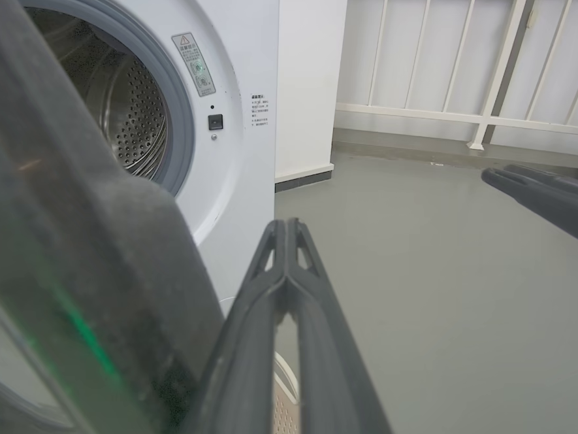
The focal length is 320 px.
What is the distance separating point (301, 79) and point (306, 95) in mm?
64

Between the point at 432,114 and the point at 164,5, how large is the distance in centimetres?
164.4

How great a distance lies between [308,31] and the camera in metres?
1.104

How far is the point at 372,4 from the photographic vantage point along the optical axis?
1.547 m

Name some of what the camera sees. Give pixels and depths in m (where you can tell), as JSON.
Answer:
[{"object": "white railing", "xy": [500, 65], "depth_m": 1.471}, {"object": "door", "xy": [72, 257]}]

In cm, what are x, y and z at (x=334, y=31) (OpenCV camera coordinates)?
(16.5, -68.3, 116.4)

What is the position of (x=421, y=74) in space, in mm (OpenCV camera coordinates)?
(687, -739, 1641)

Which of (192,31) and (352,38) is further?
(352,38)

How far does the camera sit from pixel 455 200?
132.7cm

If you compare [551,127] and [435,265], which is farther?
[551,127]

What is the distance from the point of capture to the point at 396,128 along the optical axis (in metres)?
1.848

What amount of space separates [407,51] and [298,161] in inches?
34.61

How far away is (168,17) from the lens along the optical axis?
0.380 meters

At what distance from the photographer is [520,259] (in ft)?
3.300

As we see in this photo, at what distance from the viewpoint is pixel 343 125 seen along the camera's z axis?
1931 mm

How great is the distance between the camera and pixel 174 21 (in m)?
0.386

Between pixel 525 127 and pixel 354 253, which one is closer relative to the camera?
pixel 354 253

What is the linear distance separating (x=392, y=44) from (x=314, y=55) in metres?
0.693
